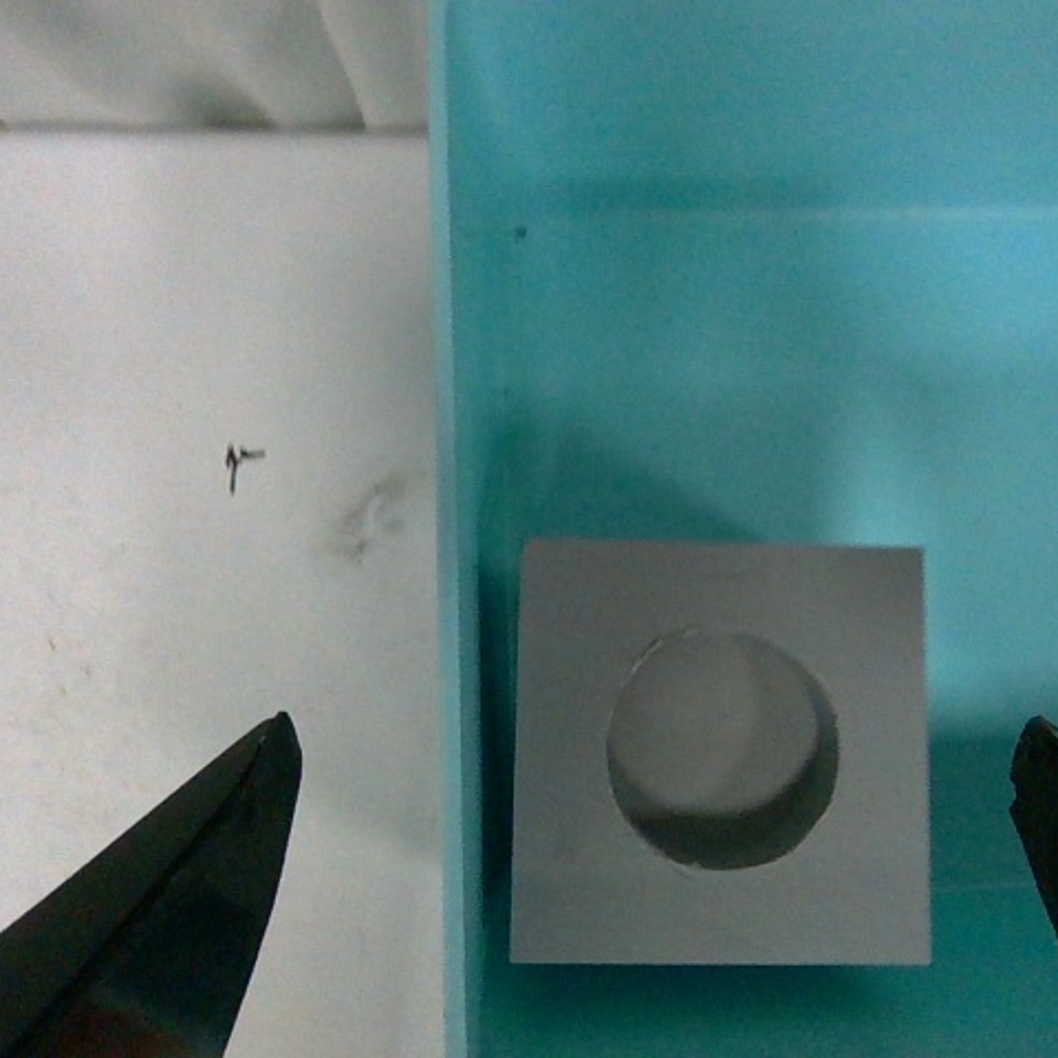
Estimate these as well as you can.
What does the square-recess cube at x=721, y=772 measure across?
Probably around 88 mm.

Give me the range from the camera to the blue box at x=801, y=274.
Close to 281 mm.

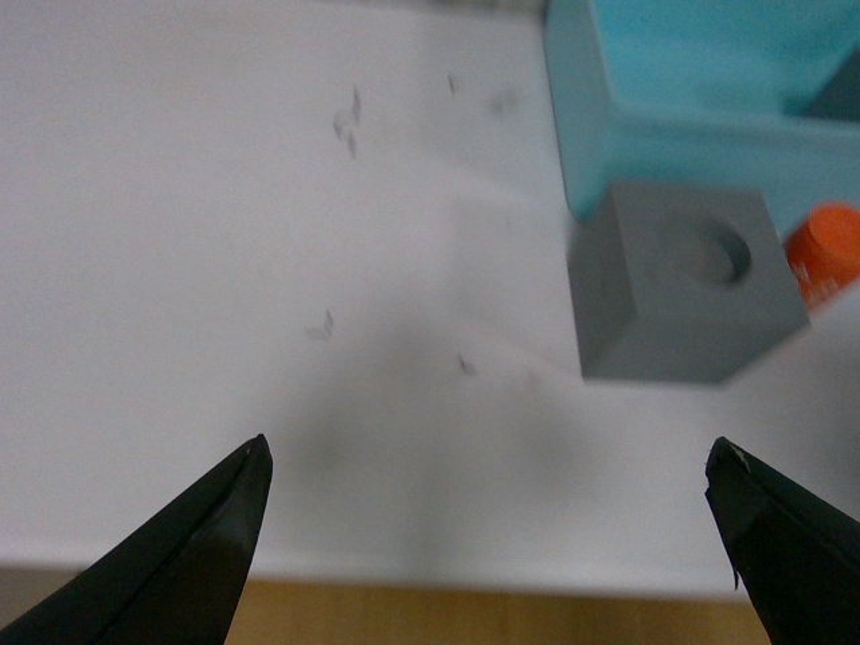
Give me the range from the camera to the orange cylinder at x=823, y=251.
Close to 287 mm.

